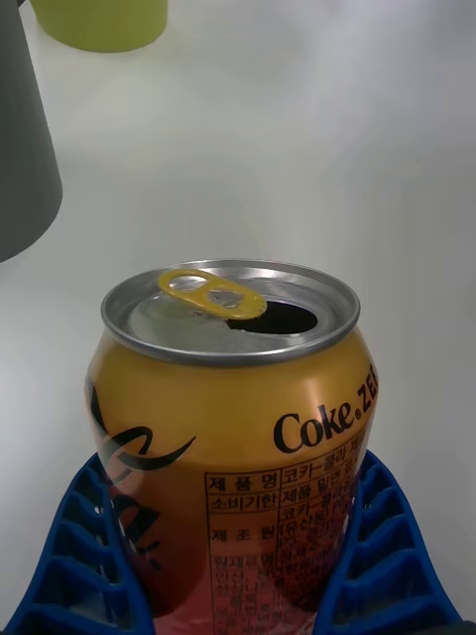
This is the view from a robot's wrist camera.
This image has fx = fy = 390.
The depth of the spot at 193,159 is 40 centimeters.
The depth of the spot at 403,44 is 55 centimeters.
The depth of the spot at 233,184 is 39 centimeters.
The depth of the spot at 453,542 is 27 centimeters.
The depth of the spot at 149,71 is 45 centimeters.
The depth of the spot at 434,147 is 46 centimeters.
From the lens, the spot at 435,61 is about 54 centimeters away.
